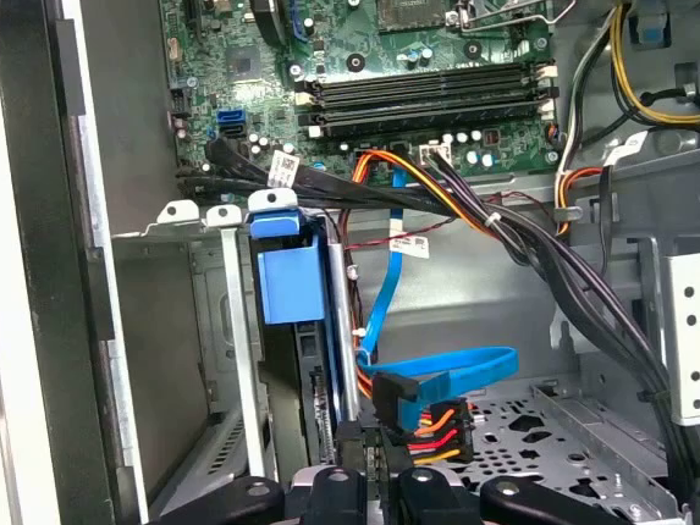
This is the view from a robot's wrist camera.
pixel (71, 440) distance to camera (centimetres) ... 15.8
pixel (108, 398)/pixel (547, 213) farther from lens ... pixel (547, 213)
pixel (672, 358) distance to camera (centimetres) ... 17.4
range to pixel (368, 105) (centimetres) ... 30.2
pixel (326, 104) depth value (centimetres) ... 30.1
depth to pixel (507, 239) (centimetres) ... 25.3
